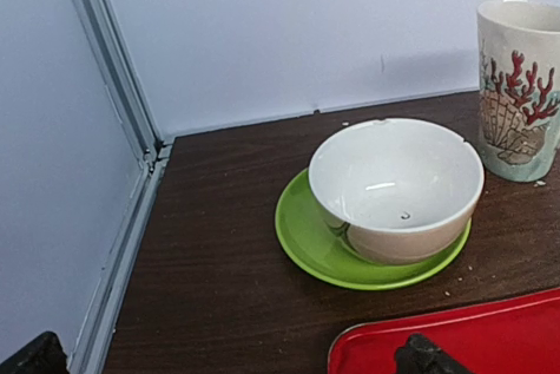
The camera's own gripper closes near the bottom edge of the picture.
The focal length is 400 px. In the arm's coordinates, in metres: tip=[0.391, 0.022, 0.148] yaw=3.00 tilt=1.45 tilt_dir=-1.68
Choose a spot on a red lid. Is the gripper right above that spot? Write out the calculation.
Red lid: at (500, 356)
Going straight down, the gripper lands: below the picture
Offset right in the picture: about 0.132 m
Offset up in the picture: about 0.037 m
Picture right, in the arm's axes = (cos(yaw), sin(yaw)) = (cos(3.00), sin(3.00)) = (-0.990, 0.141)
Picture up, in the arm's axes = (-sin(yaw), cos(yaw)) = (-0.141, -0.990)
Move = offset right * picture right + offset up * picture up = 0.132 * (-0.990, 0.141) + 0.037 * (-0.141, -0.990) = (-0.136, -0.018) m
Target = tip + move = (0.391, 0.022) + (-0.136, -0.018) = (0.255, 0.004) m
Distance to move = sqrt((-0.136)^2 + (-0.018)^2) = 0.137 m
Lined up (within 0.02 m)? 0.137 >= 0.02, so no
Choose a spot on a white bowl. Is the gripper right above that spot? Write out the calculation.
White bowl: at (396, 185)
Going straight down, the gripper lands: below the picture
Offset right in the picture: about 0.106 m
Offset up in the picture: about 0.182 m
Picture right, in the arm's axes = (cos(yaw), sin(yaw)) = (cos(3.00), sin(3.00)) = (-0.990, 0.141)
Picture up, in the arm's axes = (-sin(yaw), cos(yaw)) = (-0.141, -0.990)
Move = offset right * picture right + offset up * picture up = 0.106 * (-0.990, 0.141) + 0.182 * (-0.141, -0.990) = (-0.131, -0.165) m
Target = tip + move = (0.391, 0.022) + (-0.131, -0.165) = (0.260, -0.143) m
Distance to move = sqrt((-0.131)^2 + (-0.165)^2) = 0.211 m
Lined up (within 0.02 m)? 0.211 >= 0.02, so no
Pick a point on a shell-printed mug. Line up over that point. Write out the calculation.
Shell-printed mug: at (525, 90)
Going straight down, the gripper lands: below the picture
Offset right in the picture: about 0.214 m
Offset up in the picture: about 0.174 m
Picture right, in the arm's axes = (cos(yaw), sin(yaw)) = (cos(3.00), sin(3.00)) = (-0.990, 0.141)
Picture up, in the arm's axes = (-sin(yaw), cos(yaw)) = (-0.141, -0.990)
Move = offset right * picture right + offset up * picture up = 0.214 * (-0.990, 0.141) + 0.174 * (-0.141, -0.990) = (-0.236, -0.142) m
Target = tip + move = (0.391, 0.022) + (-0.236, -0.142) = (0.155, -0.120) m
Distance to move = sqrt((-0.236)^2 + (-0.142)^2) = 0.275 m
Lined up to begin with (within 0.02 m)? 0.275 >= 0.02, so no
